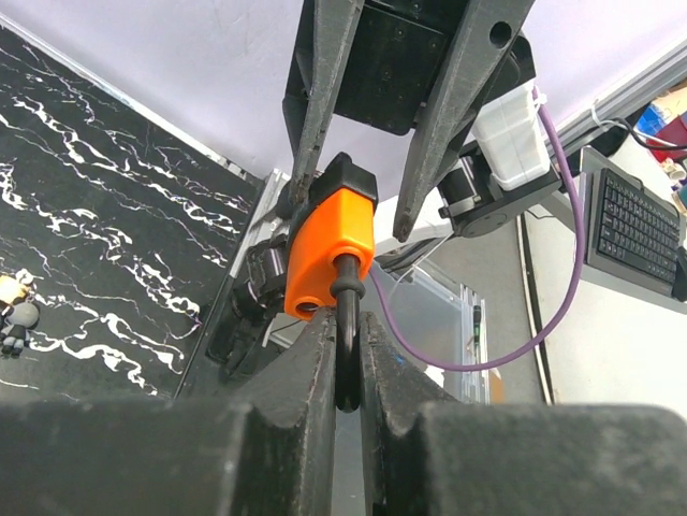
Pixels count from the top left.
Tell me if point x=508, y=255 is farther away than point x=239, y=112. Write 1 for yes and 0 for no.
1

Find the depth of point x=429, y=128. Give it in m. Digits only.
0.165

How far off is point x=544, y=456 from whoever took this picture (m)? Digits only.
0.031

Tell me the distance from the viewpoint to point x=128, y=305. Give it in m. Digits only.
0.577

